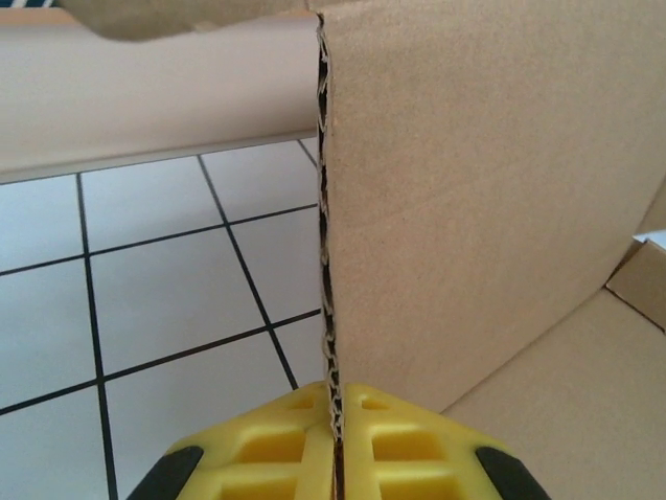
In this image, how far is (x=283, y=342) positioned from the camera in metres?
0.26

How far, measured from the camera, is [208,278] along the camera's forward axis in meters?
0.29

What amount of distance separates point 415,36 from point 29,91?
1.207 ft

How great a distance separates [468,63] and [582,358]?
26.0 centimetres

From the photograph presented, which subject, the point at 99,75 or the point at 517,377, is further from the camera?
the point at 99,75

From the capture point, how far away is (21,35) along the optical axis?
0.984 feet

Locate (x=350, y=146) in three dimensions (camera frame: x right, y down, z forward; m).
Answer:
(0.003, -0.019, 0.077)

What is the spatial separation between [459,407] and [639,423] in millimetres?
113

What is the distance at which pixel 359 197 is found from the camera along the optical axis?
8.5cm

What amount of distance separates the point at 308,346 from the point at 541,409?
5.75 inches

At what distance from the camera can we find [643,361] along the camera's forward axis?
0.924 feet

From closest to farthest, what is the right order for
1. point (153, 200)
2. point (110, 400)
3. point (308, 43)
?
point (110, 400) → point (153, 200) → point (308, 43)

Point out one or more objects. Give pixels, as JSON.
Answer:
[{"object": "paper box", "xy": [469, 208]}]

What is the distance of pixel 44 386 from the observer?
0.22 meters

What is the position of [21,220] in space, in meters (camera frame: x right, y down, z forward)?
(-0.230, -0.022, 0.302)

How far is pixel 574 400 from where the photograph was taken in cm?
25.5

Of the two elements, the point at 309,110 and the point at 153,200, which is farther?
the point at 309,110

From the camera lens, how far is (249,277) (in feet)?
0.96
